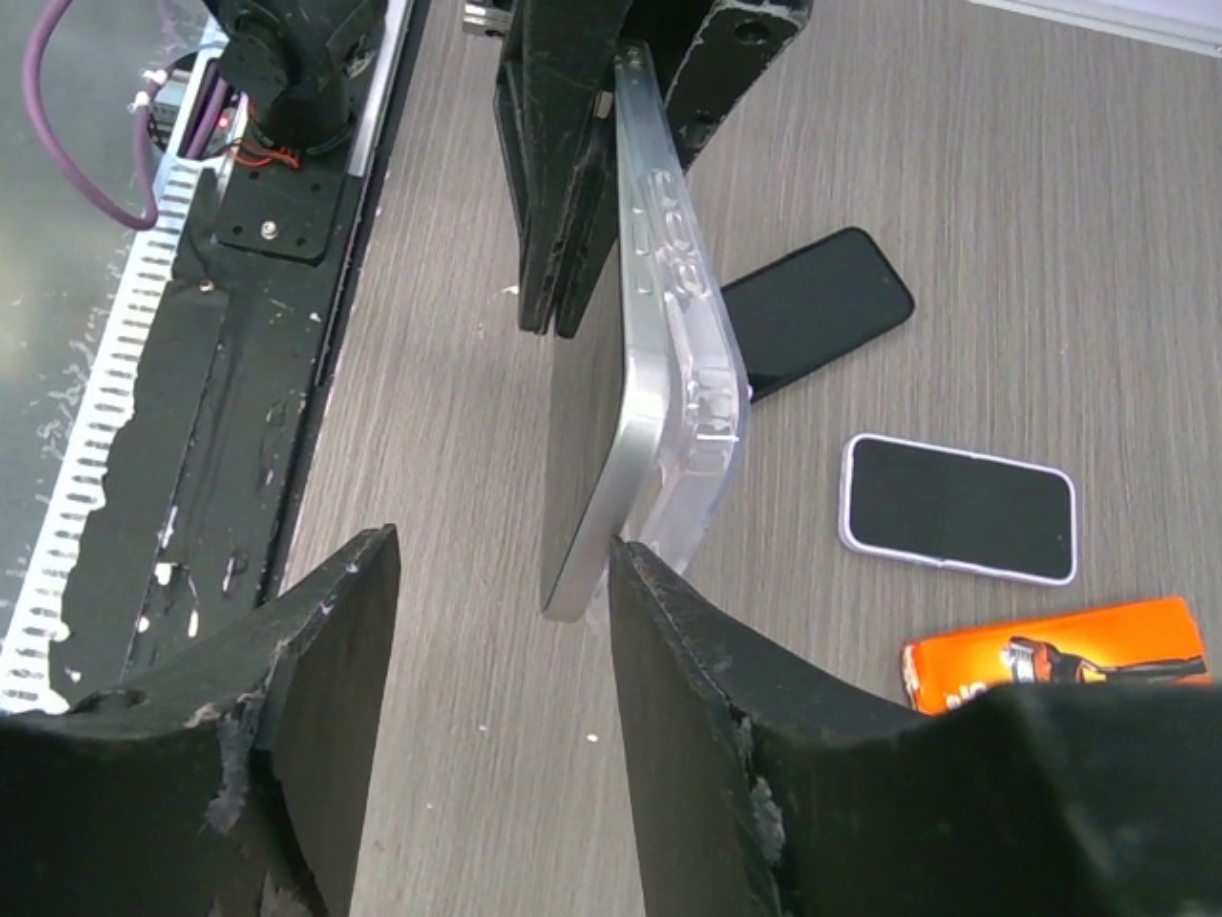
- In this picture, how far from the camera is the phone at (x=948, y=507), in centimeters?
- ~51.5 centimeters
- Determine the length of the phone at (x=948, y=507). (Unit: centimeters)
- ~15.2 centimeters
